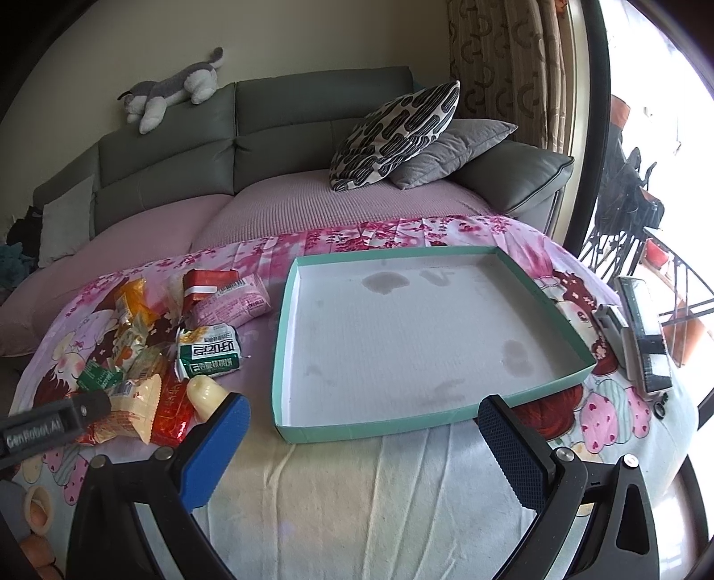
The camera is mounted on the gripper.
### How much is the distance from point x=339, y=511 to point x=455, y=98 in mm? Digits only.
729

### How much is the distance from the tray at pixel x=286, y=321 to the snacks at pixel x=183, y=348 in mm? Digits only.
107

### How much is the distance from point x=495, y=275 to point x=461, y=153 in mm? Digits only.
454

### How much is the distance from point x=360, y=108 to point x=191, y=239 in mm? Digits only.
832

### what is distance of the snacks at pixel x=183, y=348 to the camera
(in mm) Digits only.
212

